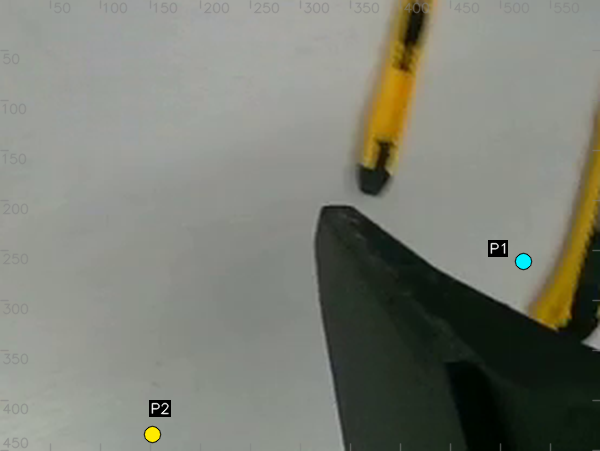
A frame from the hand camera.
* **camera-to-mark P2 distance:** 34 cm
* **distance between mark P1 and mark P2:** 17 cm
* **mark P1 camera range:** 38 cm
